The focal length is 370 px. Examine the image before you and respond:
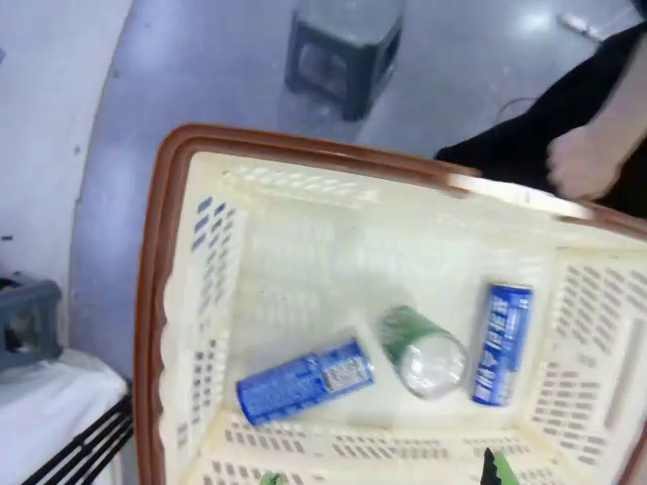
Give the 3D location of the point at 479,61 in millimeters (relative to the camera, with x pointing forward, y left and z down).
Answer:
(1054, -529, -634)

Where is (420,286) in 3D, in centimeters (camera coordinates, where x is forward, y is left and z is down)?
(37.1, -10.0, 4.0)

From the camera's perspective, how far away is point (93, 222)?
102.3 centimetres

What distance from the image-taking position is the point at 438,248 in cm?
36.8

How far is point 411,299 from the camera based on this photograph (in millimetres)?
372

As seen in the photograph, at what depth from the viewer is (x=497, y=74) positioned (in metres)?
1.068

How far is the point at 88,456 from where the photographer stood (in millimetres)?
742

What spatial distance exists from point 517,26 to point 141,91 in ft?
4.314

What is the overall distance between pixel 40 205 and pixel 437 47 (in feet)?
4.589

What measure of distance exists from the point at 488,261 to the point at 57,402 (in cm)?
115.2

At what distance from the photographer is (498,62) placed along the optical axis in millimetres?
1059

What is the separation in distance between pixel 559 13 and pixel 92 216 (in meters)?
1.889

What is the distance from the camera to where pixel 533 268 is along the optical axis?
373mm

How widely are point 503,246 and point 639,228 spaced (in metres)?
0.169

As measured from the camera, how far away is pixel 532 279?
374 millimetres

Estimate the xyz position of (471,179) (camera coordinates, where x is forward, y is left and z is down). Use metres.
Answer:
(0.191, -0.083, -0.038)

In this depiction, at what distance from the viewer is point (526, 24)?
103.4 centimetres
